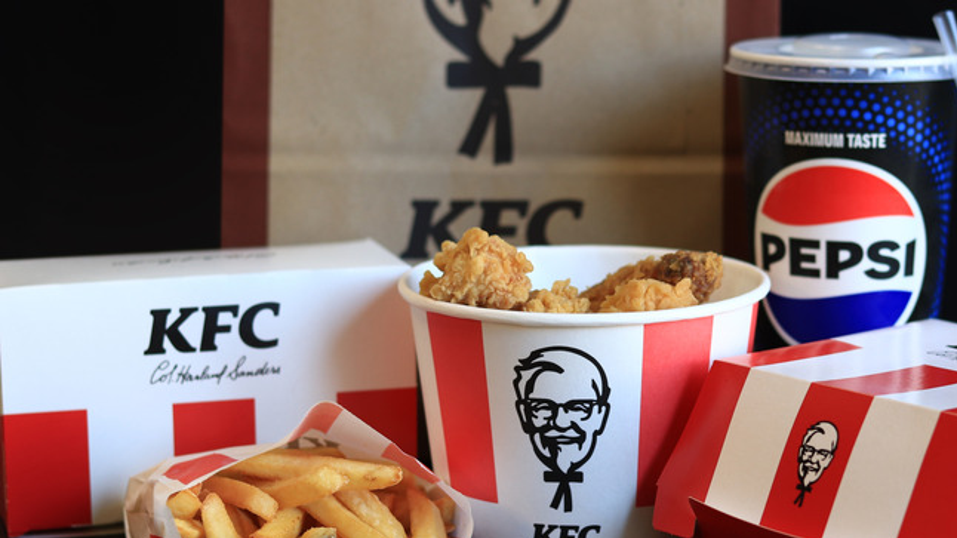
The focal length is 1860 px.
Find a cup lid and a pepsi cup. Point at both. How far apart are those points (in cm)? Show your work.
Cup lid: pixel (842, 60), depth ≈ 75.3 cm
Pepsi cup: pixel (848, 180), depth ≈ 76.1 cm
Offset in the image plane ≈ 4.8 cm
Depth offset = 76.1 - 75.3 = 0.8 cm
Straight-line distance = sqrt(offset in the image plane^2 + depth offset^2) = sqrt(4.8^2 + 0.8^2) = 4.9 cm
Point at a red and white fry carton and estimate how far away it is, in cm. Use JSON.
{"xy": [305, 434], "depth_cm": 72.2}
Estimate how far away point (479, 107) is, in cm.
83.7
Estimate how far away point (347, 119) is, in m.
0.83
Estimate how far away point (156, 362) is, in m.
0.73
